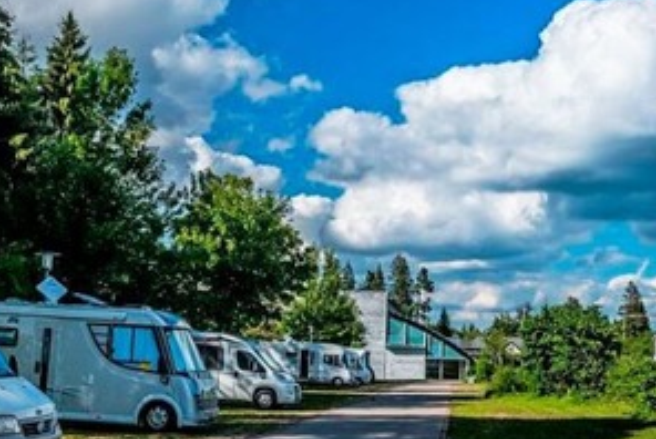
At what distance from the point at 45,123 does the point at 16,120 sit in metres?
1.98

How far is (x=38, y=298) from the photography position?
1227 inches

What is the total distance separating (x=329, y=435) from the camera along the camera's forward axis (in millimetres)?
22946

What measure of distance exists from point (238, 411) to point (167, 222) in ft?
26.4

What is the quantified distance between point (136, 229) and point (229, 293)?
889 cm

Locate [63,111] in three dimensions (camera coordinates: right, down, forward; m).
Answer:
(-9.73, -3.95, 39.93)

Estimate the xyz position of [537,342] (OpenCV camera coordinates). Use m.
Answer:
(8.78, 5.16, 46.11)

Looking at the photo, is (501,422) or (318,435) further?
(501,422)

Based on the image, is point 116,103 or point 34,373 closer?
point 34,373

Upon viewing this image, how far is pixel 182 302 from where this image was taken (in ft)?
127

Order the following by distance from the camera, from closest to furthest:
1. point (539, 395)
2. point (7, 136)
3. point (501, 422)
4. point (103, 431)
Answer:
1. point (103, 431)
2. point (501, 422)
3. point (7, 136)
4. point (539, 395)

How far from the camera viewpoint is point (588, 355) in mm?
41314

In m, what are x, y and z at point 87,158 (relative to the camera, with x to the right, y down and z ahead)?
(-7.63, -1.93, 34.52)

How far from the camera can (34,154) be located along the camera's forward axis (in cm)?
3541

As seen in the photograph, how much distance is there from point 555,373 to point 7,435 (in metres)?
35.2

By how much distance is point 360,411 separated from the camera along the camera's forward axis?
33.9 meters

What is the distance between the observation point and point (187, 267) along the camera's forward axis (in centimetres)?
3772

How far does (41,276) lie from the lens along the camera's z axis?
3211 centimetres

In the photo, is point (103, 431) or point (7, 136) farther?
point (7, 136)

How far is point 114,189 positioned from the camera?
112ft

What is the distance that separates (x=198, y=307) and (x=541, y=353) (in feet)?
48.7

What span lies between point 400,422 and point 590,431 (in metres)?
4.93

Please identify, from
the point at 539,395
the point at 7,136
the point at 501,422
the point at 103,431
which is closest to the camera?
the point at 103,431
